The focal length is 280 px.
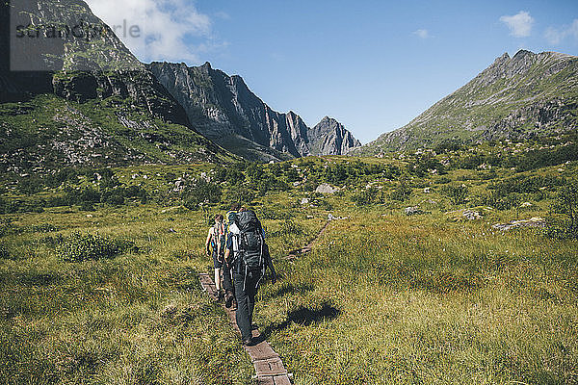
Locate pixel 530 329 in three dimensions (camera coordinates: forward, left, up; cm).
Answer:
(558, -486, -276)

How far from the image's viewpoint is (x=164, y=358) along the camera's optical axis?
17.4 feet

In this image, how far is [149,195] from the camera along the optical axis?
145 ft

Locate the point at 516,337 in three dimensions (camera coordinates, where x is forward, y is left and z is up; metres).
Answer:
(5.43, -4.46, -2.84)

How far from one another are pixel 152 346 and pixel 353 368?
4.01 metres

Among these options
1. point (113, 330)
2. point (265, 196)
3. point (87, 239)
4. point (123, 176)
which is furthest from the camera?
point (123, 176)

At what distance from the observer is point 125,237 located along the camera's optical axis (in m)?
17.6

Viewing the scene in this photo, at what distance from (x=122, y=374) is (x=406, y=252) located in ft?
34.3

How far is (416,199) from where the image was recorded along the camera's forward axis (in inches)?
1182

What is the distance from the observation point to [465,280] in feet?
28.6

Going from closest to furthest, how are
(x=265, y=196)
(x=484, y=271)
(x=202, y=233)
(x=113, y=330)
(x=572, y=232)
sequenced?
(x=113, y=330), (x=484, y=271), (x=572, y=232), (x=202, y=233), (x=265, y=196)

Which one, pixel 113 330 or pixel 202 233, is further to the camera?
pixel 202 233

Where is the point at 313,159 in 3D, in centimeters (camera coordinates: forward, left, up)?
(5194, -460, 623)

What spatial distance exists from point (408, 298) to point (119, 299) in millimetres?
8269

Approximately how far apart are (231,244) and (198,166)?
2315 inches

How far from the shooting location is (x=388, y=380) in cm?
463

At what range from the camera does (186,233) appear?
19.3 meters

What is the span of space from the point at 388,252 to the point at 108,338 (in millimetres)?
10169

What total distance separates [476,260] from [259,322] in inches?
329

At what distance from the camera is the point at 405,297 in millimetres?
7926

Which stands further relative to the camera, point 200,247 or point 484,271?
point 200,247

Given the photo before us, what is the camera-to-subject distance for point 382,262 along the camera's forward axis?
11.0m

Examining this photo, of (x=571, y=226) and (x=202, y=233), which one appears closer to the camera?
(x=571, y=226)
